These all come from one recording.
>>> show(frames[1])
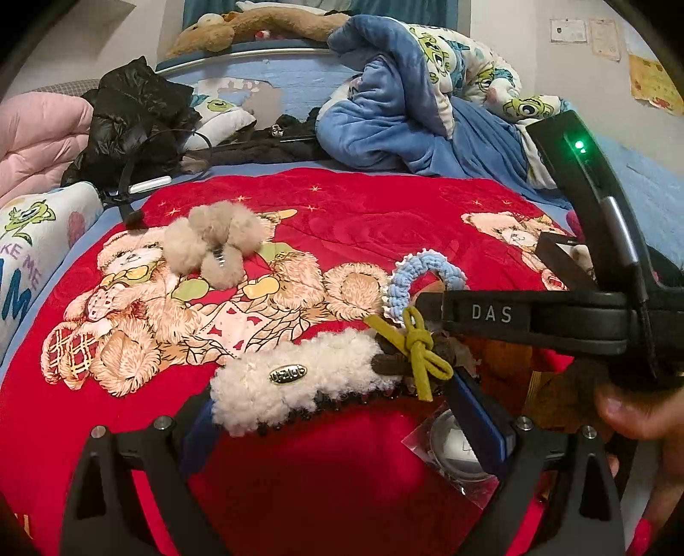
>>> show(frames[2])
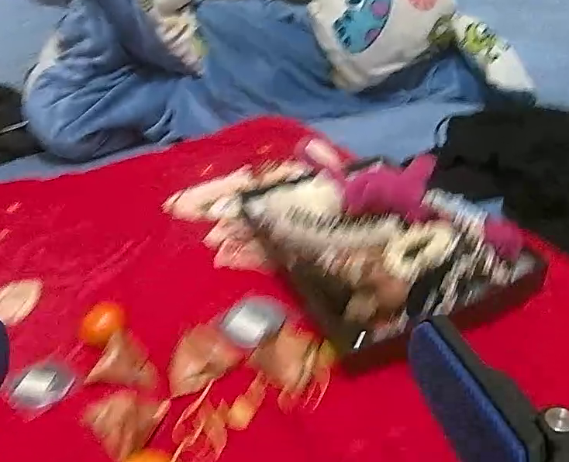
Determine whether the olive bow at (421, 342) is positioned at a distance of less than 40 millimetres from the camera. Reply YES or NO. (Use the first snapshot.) NO
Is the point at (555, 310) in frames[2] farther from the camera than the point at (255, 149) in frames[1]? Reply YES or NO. NO
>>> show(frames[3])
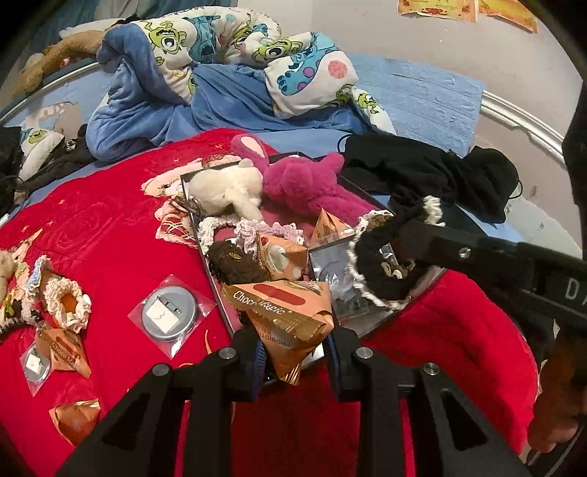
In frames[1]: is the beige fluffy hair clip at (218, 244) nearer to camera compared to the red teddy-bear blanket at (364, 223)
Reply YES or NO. YES
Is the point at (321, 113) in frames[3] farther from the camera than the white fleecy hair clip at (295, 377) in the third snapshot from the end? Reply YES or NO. YES
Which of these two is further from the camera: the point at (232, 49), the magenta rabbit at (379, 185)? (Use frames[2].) point at (232, 49)
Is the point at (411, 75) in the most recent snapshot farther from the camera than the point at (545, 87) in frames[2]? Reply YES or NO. NO
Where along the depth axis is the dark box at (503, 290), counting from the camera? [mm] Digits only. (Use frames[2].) 365
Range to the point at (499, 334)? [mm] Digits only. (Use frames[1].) 81
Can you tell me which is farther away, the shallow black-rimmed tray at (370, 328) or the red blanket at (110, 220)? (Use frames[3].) red blanket
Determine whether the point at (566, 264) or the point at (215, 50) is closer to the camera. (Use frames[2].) point at (566, 264)
